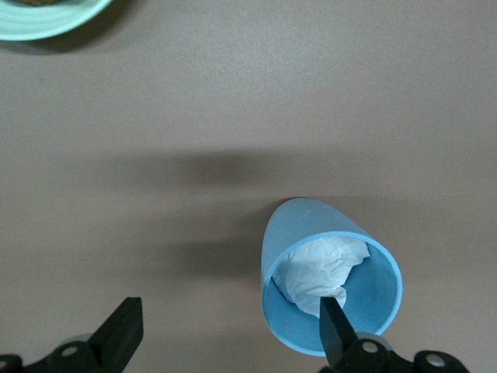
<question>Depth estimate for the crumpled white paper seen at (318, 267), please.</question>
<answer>Around 20.5cm.</answer>
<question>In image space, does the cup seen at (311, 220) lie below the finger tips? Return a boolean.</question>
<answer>False.</answer>
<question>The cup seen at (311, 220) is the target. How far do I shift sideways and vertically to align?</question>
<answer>4.7cm right, 4.2cm up.</answer>
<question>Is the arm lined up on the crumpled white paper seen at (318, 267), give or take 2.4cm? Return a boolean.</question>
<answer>False</answer>
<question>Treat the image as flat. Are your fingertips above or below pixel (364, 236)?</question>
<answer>Below.</answer>
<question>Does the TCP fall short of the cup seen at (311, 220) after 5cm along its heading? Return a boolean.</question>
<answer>False</answer>
